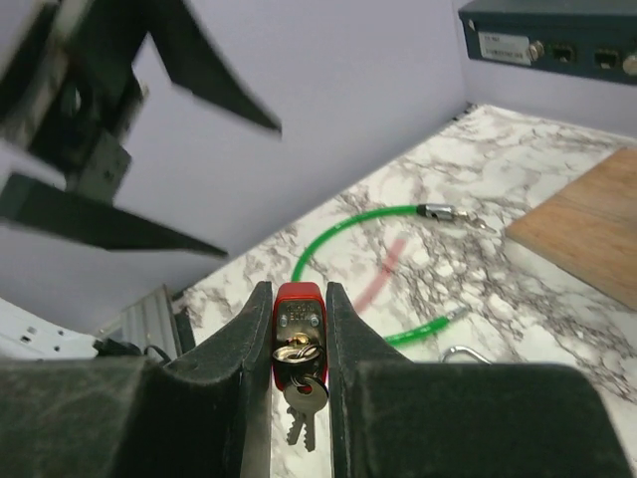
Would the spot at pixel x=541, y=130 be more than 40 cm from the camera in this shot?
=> yes
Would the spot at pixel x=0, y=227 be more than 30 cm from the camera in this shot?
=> yes
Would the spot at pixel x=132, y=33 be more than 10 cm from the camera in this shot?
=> yes
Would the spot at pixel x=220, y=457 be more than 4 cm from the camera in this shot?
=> yes
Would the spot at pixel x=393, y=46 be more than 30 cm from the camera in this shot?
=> yes
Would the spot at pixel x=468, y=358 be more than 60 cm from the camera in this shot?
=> no
